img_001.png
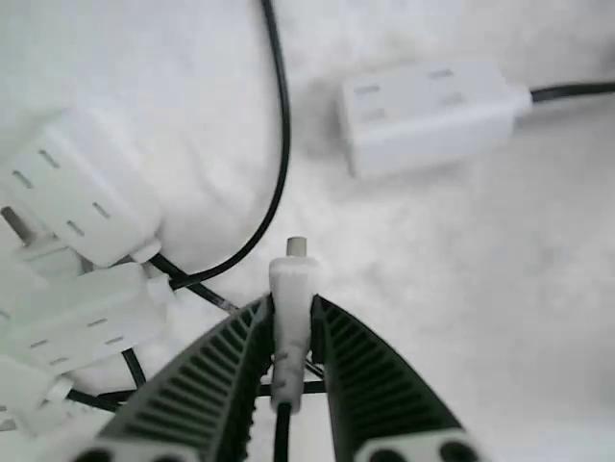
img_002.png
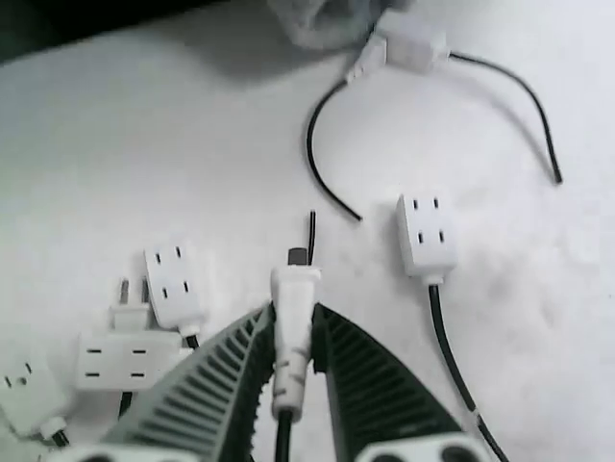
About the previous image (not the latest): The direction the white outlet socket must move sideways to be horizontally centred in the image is left.
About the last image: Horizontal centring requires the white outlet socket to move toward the right.
